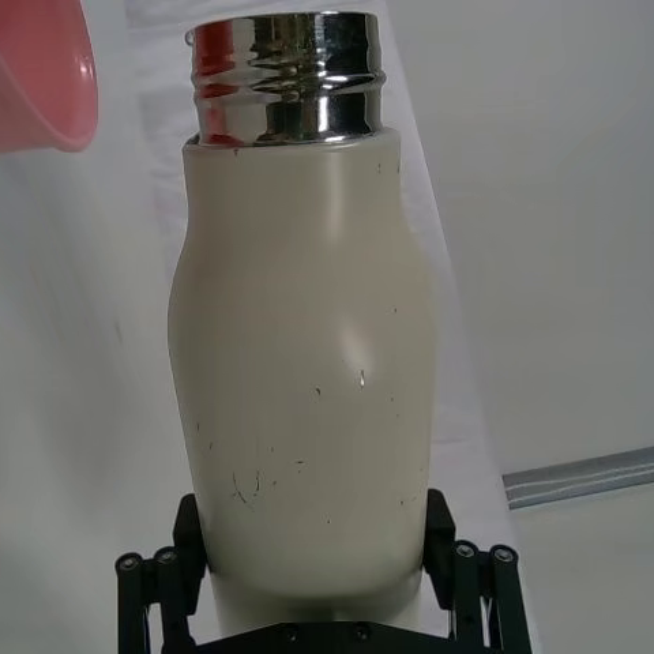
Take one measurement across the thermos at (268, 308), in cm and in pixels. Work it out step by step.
True size ≈ 6.4 cm
Edge pixels: (169, 308), (433, 308)
Size in pixels = 433 − 169 = 264 px
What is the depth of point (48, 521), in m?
0.236
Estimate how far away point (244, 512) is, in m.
0.139
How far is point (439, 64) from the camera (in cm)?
74.7
